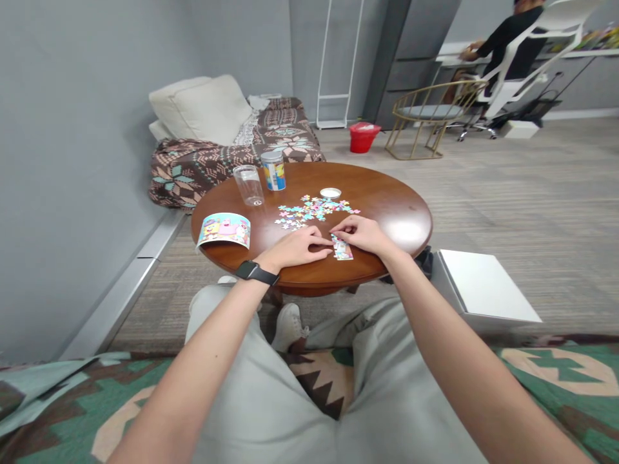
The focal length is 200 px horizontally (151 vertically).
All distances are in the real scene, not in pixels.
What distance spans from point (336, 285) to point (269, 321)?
608 millimetres

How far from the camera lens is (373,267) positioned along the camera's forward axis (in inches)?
14.77

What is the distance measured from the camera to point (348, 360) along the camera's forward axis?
448 millimetres

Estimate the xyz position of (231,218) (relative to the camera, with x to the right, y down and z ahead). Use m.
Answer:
(-0.166, -0.037, 0.412)

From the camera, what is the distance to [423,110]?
1724 millimetres

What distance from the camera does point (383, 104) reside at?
2656 millimetres

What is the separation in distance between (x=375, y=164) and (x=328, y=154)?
570 millimetres

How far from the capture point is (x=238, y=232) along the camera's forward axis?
391 mm

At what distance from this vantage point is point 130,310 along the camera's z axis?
80.7 cm

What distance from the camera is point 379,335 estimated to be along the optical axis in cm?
42.8

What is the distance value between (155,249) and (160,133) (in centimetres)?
84.2

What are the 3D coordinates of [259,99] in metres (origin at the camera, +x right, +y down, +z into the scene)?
(-0.598, -2.051, 2.306)

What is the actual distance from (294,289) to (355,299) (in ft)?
1.14

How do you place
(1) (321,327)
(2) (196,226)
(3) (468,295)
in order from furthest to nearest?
(3) (468,295) → (1) (321,327) → (2) (196,226)

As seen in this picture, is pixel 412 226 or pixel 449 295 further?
pixel 449 295

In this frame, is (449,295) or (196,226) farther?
(449,295)

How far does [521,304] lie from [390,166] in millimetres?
1617

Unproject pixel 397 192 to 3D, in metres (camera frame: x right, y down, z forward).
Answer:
(0.233, -0.142, 0.566)

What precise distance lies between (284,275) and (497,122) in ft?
12.95

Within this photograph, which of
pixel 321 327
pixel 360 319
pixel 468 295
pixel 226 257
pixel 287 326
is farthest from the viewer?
pixel 468 295

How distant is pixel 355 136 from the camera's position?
2.08 meters

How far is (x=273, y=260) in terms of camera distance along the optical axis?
0.33 m
